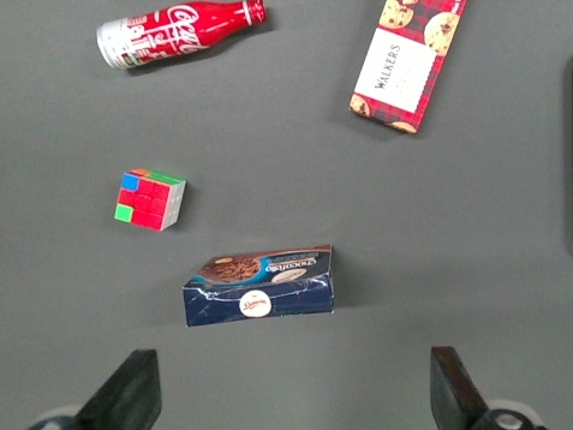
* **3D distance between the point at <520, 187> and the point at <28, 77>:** 56.9 centimeters
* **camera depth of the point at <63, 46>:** 52.8 centimeters
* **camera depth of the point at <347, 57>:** 50.7 centimeters
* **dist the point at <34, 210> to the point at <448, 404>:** 56.3 centimeters
